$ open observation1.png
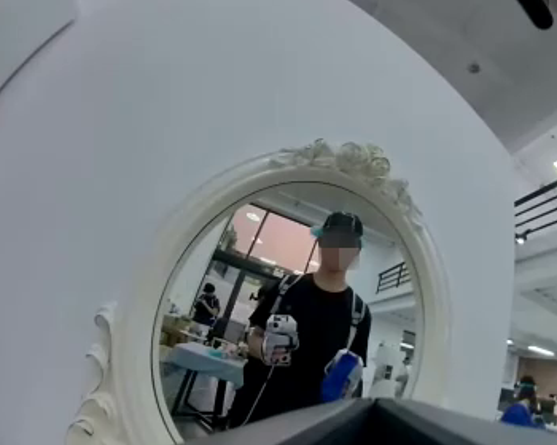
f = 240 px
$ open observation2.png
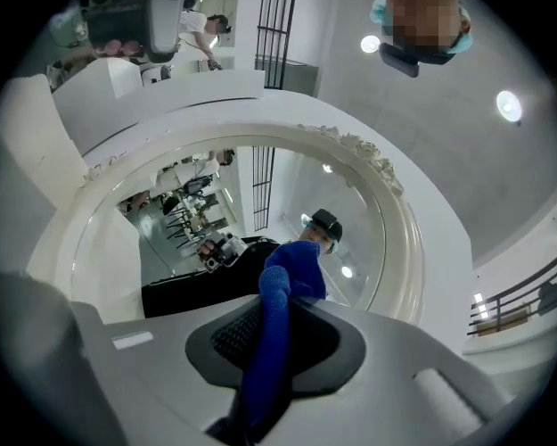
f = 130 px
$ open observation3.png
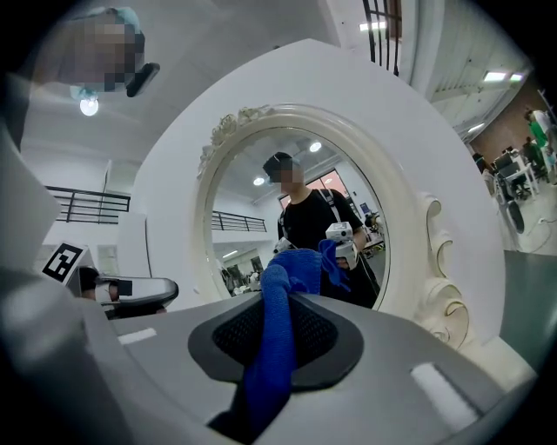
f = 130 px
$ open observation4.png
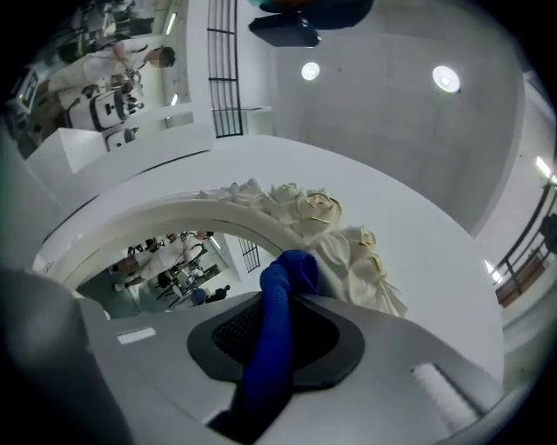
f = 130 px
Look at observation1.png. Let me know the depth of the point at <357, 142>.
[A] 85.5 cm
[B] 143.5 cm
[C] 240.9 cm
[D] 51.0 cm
D
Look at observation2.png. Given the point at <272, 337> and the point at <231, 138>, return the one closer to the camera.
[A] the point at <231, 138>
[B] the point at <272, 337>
B
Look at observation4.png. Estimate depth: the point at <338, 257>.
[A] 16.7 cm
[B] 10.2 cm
B
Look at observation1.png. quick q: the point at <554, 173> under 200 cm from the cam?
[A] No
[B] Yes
A
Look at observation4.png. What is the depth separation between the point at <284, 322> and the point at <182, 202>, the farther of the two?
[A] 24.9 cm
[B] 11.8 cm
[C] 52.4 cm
B
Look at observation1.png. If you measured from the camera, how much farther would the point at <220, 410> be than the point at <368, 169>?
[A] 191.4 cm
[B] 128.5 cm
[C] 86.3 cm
A
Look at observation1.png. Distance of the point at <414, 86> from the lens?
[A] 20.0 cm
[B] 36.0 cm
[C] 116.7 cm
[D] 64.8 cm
D
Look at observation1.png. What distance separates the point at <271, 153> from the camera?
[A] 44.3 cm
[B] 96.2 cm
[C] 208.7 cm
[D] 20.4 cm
A
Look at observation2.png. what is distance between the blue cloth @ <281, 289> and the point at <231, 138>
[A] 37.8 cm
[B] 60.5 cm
A
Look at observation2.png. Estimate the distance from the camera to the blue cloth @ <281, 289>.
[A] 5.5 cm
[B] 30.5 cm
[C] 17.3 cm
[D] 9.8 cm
D
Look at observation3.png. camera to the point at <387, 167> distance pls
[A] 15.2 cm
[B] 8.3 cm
A
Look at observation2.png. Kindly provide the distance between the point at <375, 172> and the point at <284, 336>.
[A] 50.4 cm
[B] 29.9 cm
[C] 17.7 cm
B
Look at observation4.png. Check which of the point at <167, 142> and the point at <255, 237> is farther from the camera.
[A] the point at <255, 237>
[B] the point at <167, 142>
B
